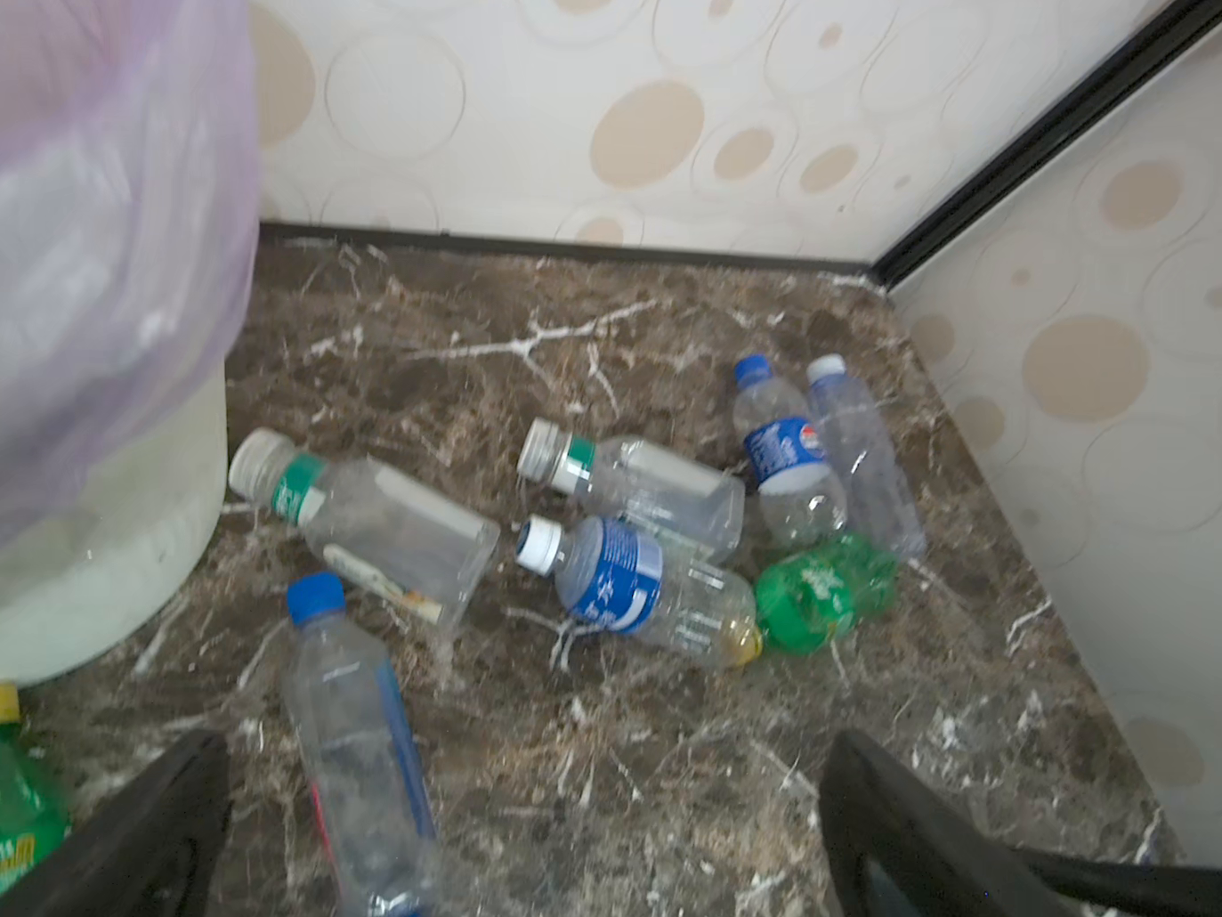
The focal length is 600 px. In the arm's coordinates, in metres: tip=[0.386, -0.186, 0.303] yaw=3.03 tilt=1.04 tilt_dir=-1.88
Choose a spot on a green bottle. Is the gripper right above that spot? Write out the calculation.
Green bottle: pixel (829, 585)
Going straight down, the gripper lands at: (356, 800)
Offset right in the image ≈ 0.312 m
Offset up in the image ≈ 0.124 m
Image right, in the arm's axes = (cos(yaw), sin(yaw)) = (cos(3.03), sin(3.03)) = (-0.994, 0.111)
Image up, in the arm's axes = (-sin(yaw), cos(yaw)) = (-0.111, -0.994)
Move = offset right × image right + offset up × image up = 0.312 × (-0.994, 0.111) + 0.124 × (-0.111, -0.994) = (-0.324, -0.089) m
Target = tip + move = (0.386, -0.186) + (-0.324, -0.089) = (0.062, -0.275) m
Distance to move = √((-0.324)² + (-0.089)²) = 0.336 m
Lined up (within 0.02 m)? 0.336 ≥ 0.02, so no
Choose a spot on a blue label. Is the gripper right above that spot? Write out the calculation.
Blue label: pixel (622, 592)
Going straight down, the gripper lands at: (356, 800)
Offset right in the image ≈ 0.147 m
Offset up in the image ≈ 0.105 m
Image right, in the arm's axes = (cos(yaw), sin(yaw)) = (cos(3.03), sin(3.03)) = (-0.994, 0.111)
Image up, in the arm's axes = (-sin(yaw), cos(yaw)) = (-0.111, -0.994)
Move = offset right × image right + offset up × image up = 0.147 × (-0.994, 0.111) + 0.105 × (-0.111, -0.994) = (-0.158, -0.088) m
Target = tip + move = (0.386, -0.186) + (-0.158, -0.088) = (0.228, -0.274) m
Distance to move = √((-0.158)² + (-0.088)²) = 0.181 m
Lined up (within 0.02 m)? 0.181 ≥ 0.02, so no
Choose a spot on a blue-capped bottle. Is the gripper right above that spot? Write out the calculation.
Blue-capped bottle: pixel (800, 491)
Going straight down, the gripper lands at: (356, 800)
Offset right in the image ≈ 0.316 m
Offset up in the image ≈ 0.197 m
Image right, in the arm's axes = (cos(yaw), sin(yaw)) = (cos(3.03), sin(3.03)) = (-0.994, 0.111)
Image up, in the arm's axes = (-sin(yaw), cos(yaw)) = (-0.111, -0.994)
Move = offset right × image right + offset up × image up = 0.316 × (-0.994, 0.111) + 0.197 × (-0.111, -0.994) = (-0.336, -0.161) m
Target = tip + move = (0.386, -0.186) + (-0.336, -0.161) = (0.050, -0.347) m
Distance to move = √((-0.336)² + (-0.161)²) = 0.373 m
Lined up (within 0.02 m)? 0.373 ≥ 0.02, so no
